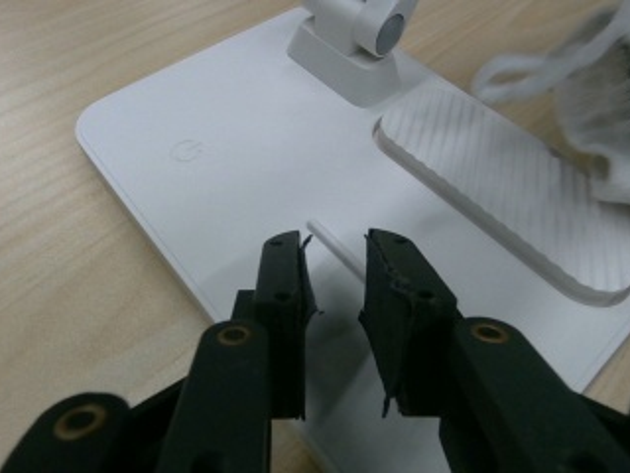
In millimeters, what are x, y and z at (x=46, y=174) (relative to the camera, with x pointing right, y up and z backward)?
(-97, 22, -150)

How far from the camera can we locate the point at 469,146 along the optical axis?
141 millimetres

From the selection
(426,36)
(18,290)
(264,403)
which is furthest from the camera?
(426,36)

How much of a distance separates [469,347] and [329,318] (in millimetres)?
54

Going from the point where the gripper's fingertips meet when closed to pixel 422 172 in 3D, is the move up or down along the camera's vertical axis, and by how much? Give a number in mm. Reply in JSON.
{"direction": "up", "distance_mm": 28}

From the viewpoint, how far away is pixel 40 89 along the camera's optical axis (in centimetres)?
17.5

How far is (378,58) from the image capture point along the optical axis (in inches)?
5.91

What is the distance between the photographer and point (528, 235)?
12.2cm

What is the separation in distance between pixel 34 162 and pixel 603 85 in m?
0.197

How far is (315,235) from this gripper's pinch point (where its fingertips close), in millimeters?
16

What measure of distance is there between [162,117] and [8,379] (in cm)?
9.4

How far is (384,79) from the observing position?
0.153 metres

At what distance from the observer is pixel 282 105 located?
155 mm

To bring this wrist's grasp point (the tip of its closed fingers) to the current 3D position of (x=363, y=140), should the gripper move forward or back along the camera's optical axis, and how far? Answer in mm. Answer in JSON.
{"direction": "forward", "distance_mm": 33}

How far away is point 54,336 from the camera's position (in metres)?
0.118

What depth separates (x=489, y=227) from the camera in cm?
12.7

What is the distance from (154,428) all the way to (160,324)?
0.215 feet

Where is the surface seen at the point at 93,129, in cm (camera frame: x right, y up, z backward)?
(-7.8, 3.8, -14.7)

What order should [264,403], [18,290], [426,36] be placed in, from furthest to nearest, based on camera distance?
1. [426,36]
2. [18,290]
3. [264,403]

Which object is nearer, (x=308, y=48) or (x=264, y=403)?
(x=264, y=403)

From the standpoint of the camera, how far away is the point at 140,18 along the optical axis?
209 millimetres

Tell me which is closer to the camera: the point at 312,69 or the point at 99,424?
the point at 99,424

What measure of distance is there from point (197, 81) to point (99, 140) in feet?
0.141

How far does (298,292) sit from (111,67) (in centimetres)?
16.6

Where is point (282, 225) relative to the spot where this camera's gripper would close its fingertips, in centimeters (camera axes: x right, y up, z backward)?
(-1.6, 1.1, -1.4)

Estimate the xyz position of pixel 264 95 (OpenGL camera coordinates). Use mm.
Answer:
(-19, 52, -158)

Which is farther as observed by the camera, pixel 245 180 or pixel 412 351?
pixel 245 180
